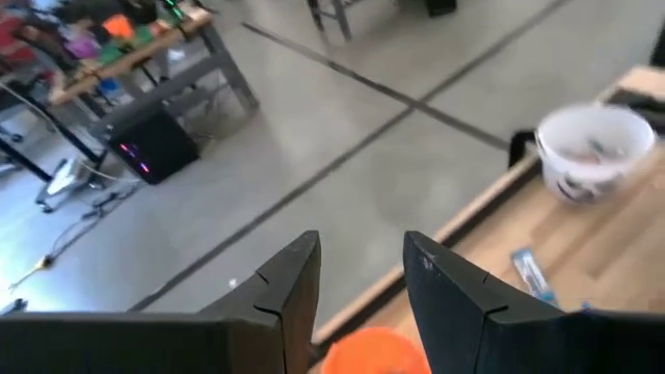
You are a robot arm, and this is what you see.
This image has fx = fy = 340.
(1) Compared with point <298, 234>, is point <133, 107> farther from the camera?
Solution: yes
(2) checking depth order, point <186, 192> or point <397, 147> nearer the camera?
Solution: point <397, 147>
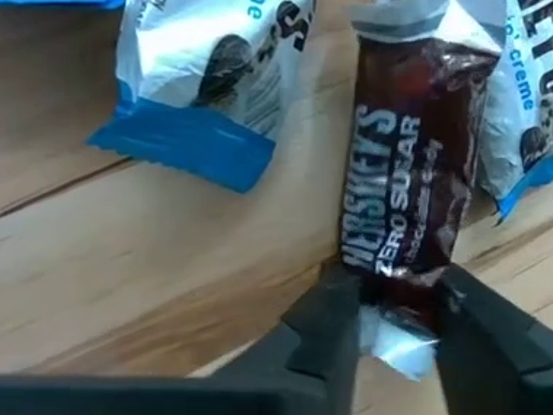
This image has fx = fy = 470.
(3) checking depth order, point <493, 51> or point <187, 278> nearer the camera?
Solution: point <493, 51>
